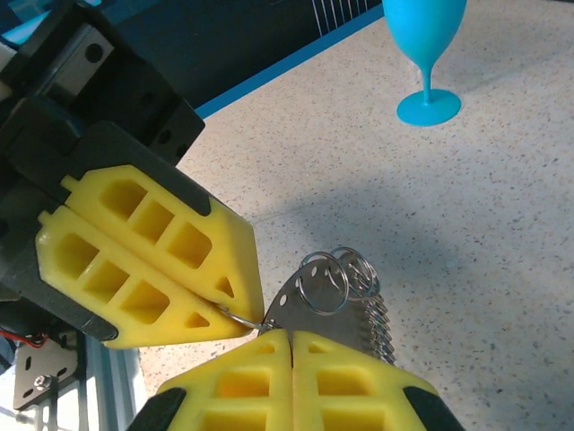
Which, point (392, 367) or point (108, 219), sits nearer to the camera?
point (392, 367)

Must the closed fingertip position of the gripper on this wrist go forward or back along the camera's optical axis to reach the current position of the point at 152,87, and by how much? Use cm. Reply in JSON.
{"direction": "forward", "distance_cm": 3.6}

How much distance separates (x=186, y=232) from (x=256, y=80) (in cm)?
60.8

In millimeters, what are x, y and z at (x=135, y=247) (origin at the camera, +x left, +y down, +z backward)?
(42, 8, -97)

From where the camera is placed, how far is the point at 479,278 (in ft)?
0.921

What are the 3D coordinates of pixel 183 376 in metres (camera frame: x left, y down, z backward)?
(0.021, 0.031, -0.068)

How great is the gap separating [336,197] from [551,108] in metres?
0.249

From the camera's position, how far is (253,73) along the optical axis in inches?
26.46

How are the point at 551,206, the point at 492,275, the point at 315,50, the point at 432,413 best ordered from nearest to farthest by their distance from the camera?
the point at 432,413 → the point at 492,275 → the point at 551,206 → the point at 315,50

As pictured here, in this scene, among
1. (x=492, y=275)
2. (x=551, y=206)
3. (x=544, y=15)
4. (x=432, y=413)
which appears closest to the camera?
(x=432, y=413)

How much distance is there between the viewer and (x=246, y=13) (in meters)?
0.605

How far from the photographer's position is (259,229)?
1.286ft

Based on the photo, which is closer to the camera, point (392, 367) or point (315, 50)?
point (392, 367)

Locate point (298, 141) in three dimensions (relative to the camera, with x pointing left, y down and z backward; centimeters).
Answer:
(-1.3, -10.5, -47.5)

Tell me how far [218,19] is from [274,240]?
43.3 cm

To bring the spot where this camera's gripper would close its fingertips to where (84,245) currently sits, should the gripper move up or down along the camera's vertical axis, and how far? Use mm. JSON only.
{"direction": "up", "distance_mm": 27}

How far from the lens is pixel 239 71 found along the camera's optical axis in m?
0.658

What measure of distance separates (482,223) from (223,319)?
0.287 metres

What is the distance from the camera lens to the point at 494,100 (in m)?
0.409

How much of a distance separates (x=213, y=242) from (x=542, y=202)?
12.67 inches

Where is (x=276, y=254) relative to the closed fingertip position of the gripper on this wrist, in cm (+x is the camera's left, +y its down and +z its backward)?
(1.3, 0.2, -26.9)

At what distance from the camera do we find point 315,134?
1.556 ft

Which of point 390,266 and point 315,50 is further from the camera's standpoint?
point 315,50

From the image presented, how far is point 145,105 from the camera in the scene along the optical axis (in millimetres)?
131

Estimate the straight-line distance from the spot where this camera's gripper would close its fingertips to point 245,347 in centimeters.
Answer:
1.8

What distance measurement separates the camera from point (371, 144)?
0.426 metres

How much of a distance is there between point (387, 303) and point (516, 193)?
0.526ft
